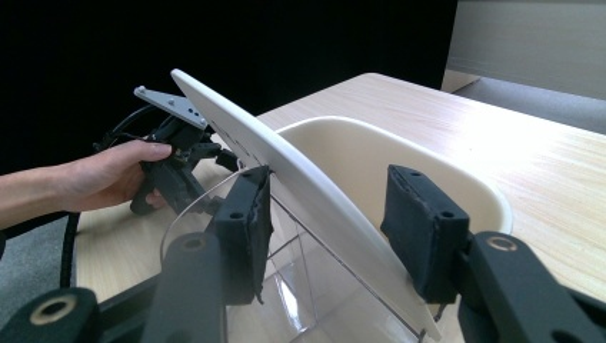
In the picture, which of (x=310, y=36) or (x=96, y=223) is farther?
(x=310, y=36)

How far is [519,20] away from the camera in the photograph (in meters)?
1.423

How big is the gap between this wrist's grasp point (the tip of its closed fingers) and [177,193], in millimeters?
253

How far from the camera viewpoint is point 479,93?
5.427ft

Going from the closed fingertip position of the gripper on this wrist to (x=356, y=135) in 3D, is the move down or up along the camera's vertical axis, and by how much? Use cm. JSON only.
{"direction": "up", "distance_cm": 3.3}

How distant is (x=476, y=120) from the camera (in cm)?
46.9

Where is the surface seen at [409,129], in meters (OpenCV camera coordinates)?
(0.164, -0.064, 0.477)

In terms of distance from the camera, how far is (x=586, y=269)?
25.5 cm

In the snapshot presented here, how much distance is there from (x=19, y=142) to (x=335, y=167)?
0.853 metres

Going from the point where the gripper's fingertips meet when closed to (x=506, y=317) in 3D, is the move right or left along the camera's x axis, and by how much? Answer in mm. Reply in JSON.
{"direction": "right", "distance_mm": 26}

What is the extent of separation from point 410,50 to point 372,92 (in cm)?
87.1

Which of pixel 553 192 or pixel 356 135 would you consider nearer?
pixel 356 135

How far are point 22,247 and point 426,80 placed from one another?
2009mm

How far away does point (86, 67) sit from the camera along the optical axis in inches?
29.36

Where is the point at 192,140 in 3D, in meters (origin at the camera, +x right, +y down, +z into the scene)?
(-0.120, -0.033, 0.338)

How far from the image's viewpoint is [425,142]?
0.441 metres

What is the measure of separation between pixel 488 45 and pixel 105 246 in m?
1.848

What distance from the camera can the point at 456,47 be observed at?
1709 millimetres

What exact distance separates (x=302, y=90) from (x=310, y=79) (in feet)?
0.167

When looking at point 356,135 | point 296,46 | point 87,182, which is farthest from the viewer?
point 296,46

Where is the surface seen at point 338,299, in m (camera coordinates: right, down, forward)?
(0.030, 0.109, 0.263)

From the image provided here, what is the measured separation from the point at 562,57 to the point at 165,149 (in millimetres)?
1721

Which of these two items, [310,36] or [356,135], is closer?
[356,135]

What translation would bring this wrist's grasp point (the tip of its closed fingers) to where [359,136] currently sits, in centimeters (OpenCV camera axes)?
(3.3, -3.2, 11.4)

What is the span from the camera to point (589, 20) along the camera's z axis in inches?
48.96

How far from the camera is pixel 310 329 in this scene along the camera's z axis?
0.809 ft

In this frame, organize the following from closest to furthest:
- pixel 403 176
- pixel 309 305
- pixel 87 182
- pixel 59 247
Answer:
1. pixel 403 176
2. pixel 309 305
3. pixel 87 182
4. pixel 59 247
